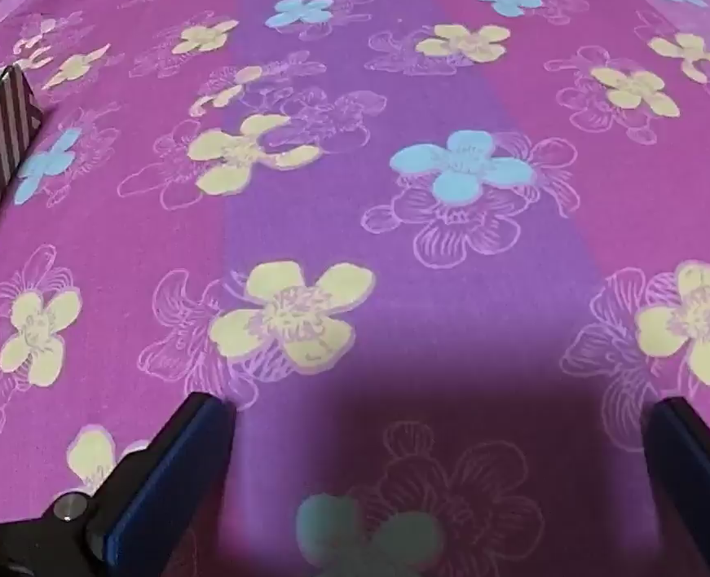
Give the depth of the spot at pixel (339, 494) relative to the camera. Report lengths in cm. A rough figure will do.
The spot at pixel (339, 494) sits about 11 cm away.
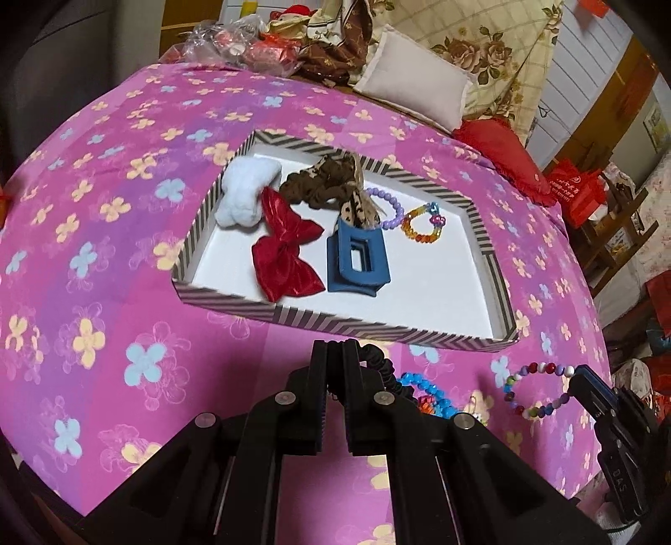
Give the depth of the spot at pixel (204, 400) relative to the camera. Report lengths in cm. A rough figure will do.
The spot at pixel (204, 400) sits about 15 cm away.
